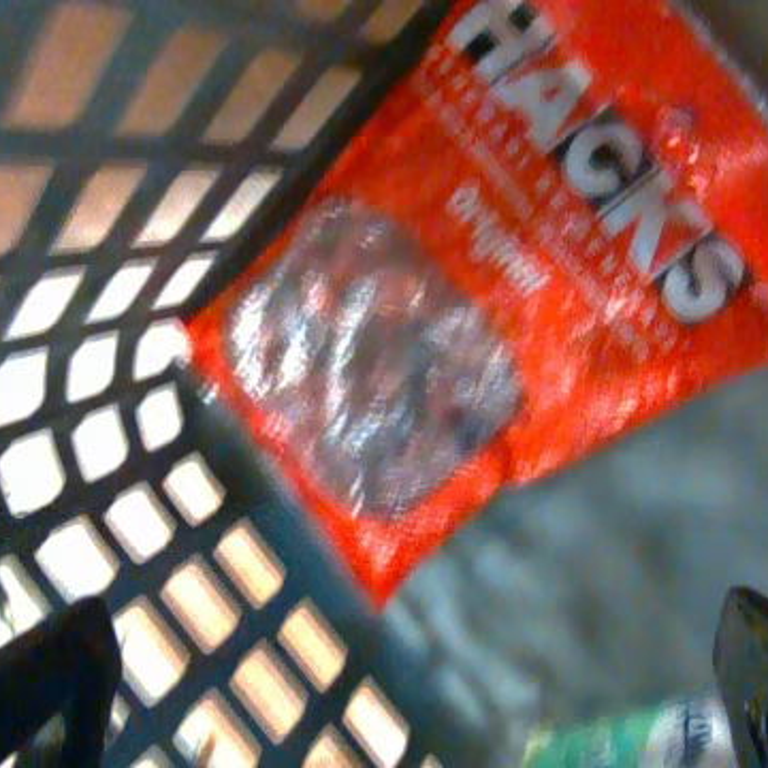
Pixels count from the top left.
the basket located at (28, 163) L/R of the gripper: left
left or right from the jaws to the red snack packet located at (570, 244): right
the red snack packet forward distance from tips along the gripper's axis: 9.1 cm
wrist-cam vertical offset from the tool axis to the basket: 5.3 cm up
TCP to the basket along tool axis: 6.5 cm
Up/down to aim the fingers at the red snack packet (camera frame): up
